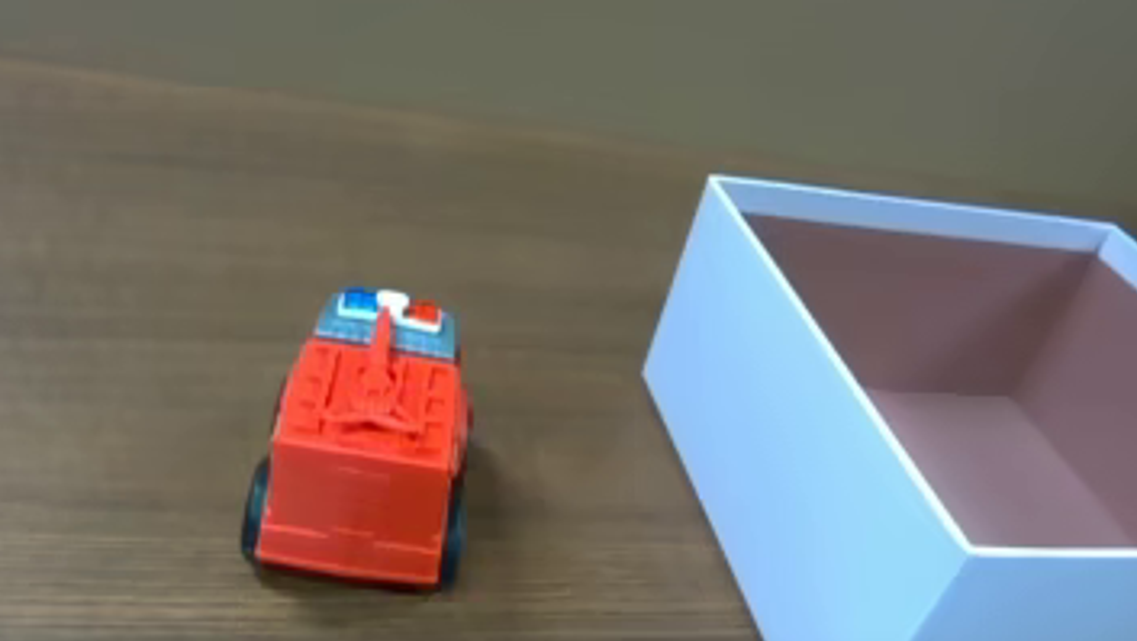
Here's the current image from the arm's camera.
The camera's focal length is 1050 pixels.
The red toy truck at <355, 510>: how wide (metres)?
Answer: About 0.050m.
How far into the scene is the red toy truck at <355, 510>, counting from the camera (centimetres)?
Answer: It's 28.1cm away.
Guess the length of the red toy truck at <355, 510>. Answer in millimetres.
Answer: It comes to about 84mm.
